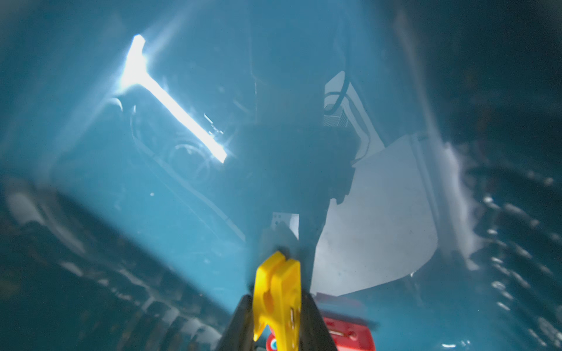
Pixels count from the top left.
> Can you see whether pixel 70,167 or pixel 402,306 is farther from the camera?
pixel 402,306
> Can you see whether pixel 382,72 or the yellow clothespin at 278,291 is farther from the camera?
the yellow clothespin at 278,291
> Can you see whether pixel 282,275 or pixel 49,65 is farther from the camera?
pixel 282,275
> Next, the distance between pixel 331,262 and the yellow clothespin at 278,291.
~1.0 in
